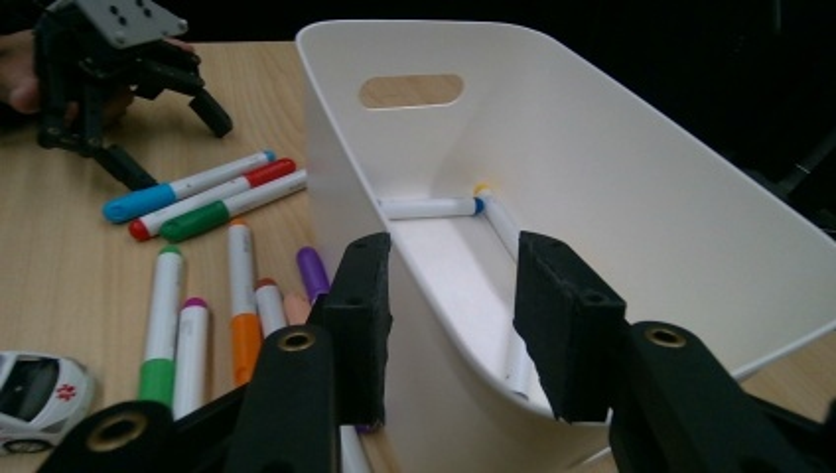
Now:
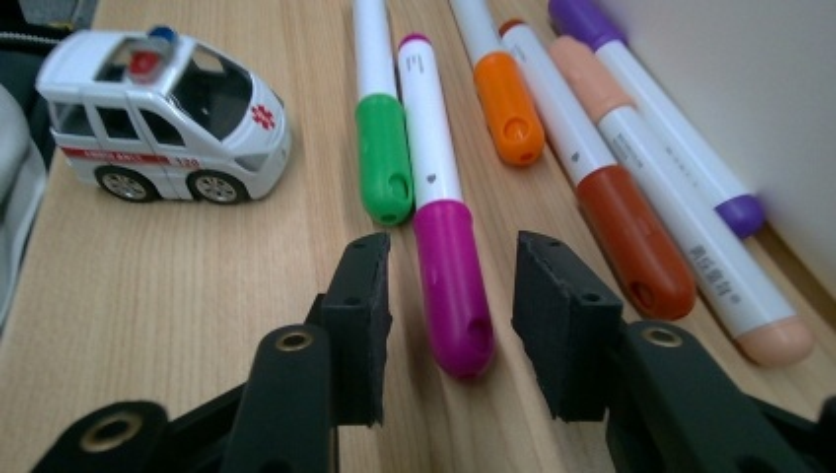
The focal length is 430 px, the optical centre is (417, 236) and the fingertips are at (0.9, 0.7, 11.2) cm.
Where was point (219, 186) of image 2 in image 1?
[29, 444]
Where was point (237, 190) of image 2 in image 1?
[43, 444]
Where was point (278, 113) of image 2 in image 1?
[80, 382]
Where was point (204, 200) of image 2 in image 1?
[18, 452]
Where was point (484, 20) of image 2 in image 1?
[244, 283]
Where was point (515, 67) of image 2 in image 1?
[256, 322]
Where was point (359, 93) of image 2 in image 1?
[146, 353]
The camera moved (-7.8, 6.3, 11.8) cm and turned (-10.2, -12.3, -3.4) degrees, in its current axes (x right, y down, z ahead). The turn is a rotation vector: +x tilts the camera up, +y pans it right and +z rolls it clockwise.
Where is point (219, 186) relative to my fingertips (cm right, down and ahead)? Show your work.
In image 1: (29, 444)
Lens distortion: small
With the camera's turn undone = (29, 444) rotated by (10.2, 12.3, 3.4) degrees = (180, 318)
Parallax in y = 318 - 186 = 132 px
Pixels from centre = 318 - 236 = 82 px
Depth = (focal length · move down - pixels from centre · move ahead) / parallax = (430 · 6.3 - 82 · 11.8) / 132 = (2709 - 967.6) / 132 = 1741.4 / 132 = 13.2 cm
Right of the camera = (x - centre x) · depth / focal length = (219 - 417) · 13.2 / 430 = -6.1 cm
Down from the camera = (y - centre y) · depth / focal length = (186 - 236) · 13.2 / 430 = -1.5 cm
Offset = (right, down, depth) - fingertips = (-6.1, -1.5, 13.2) - (0.9, 0.7, 11.2) = (-7.0, -2.2, 2.0) cm
If I closed now, would that point be between the fingertips? no
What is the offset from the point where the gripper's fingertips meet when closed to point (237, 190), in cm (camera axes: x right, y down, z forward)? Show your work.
In image 1: (43, 444)
Lens distortion: small
With the camera's turn undone = (43, 444) rotated by (10.2, 12.3, 3.4) degrees = (189, 319)
Parallax in y = 319 - 190 = 129 px
Pixels from centre = 319 - 236 = 83 px
Depth = (focal length · move down - pixels from centre · move ahead) / parallax = (430 · 6.3 - 83 · 11.8) / 129 = (2709 - 979.4) / 129 = 1729.6 / 129 = 13.4 cm
Right of the camera = (x - centre x) · depth / focal length = (237 - 417) · 13.4 / 430 = -5.6 cm
Down from the camera = (y - centre y) · depth / focal length = (190 - 236) · 13.4 / 430 = -1.4 cm
Offset = (right, down, depth) - fingertips = (-5.6, -1.4, 13.4) - (0.9, 0.7, 11.2) = (-6.5, -2.1, 2.2) cm
If I closed now, would that point be between the fingertips? no
